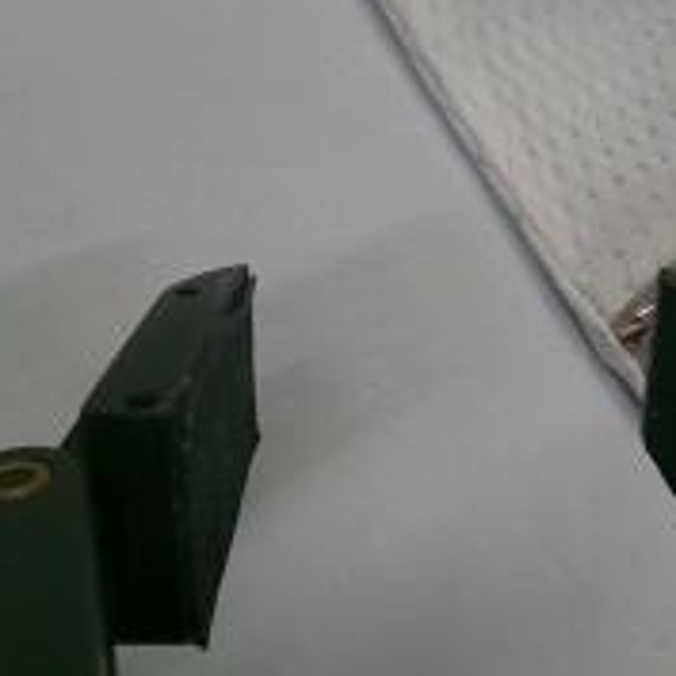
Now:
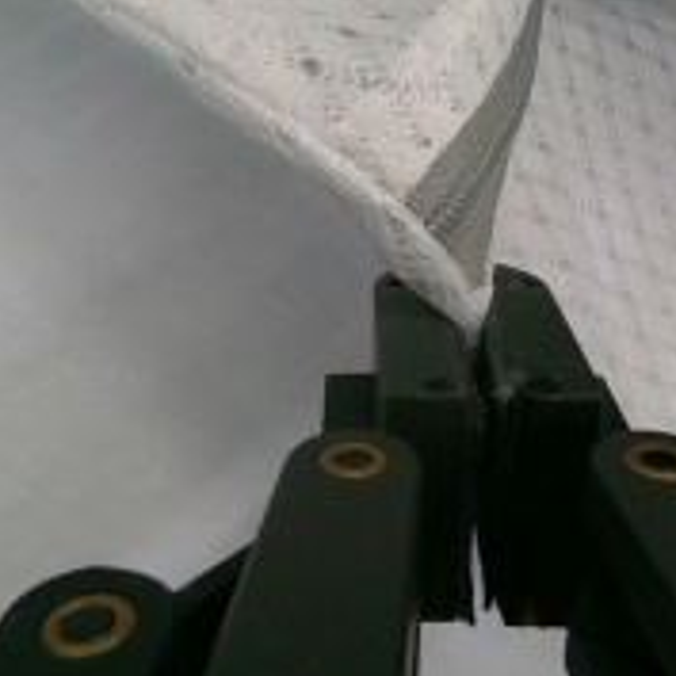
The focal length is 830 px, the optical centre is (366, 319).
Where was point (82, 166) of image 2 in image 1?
[470, 245]
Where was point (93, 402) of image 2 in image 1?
[457, 424]
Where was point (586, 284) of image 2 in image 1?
out of view
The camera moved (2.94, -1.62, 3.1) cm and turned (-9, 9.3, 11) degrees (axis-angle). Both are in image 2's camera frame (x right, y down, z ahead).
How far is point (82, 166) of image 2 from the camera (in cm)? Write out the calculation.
Same point in image 1: (470, 245)
Lens distortion: small
With the camera's turn undone = (470, 245) rotated by (9, -9.3, -11) degrees = (307, 106)
Parallax in x = 307 - 82 = 225 px
Pixels from centre = 307 - 366 = -59 px
Depth = (focal length × move right - pixels from centre × move ahead) / parallax = (830 × 2.94 - (-59) × 3.1) / 225 = (2440.2 - (-182.9)) / 225 = 2623.1 / 225 = 11.7 cm
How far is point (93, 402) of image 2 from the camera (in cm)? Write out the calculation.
Same point in image 1: (457, 424)
Lens distortion: small
With the camera's turn undone = (457, 424) rotated by (9, -9.3, -11) degrees = (328, 287)
Parallax in x = 328 - 93 = 235 px
Pixels from centre = 328 - 366 = -38 px
Depth = (focal length × move right - pixels from centre × move ahead) / parallax = (830 × 2.94 - (-38) × 3.1) / 235 = (2440.2 - (-117.8)) / 235 = 2558 / 235 = 10.9 cm
